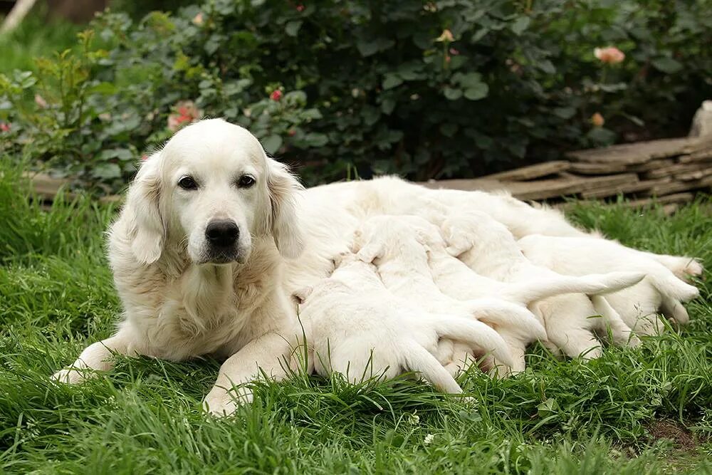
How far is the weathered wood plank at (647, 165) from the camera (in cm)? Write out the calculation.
Edge pixels: (627, 171), (673, 160)
Physical size ≈ 31.9 cm
Size in the image = sqrt((673 - 627)^2 + (171 - 160)^2) = 47 px
Focal length ≈ 810 px
Distance from the camera = focal length * physical size / size in the image = 810 * 31.9 / 47 = 549.8 cm
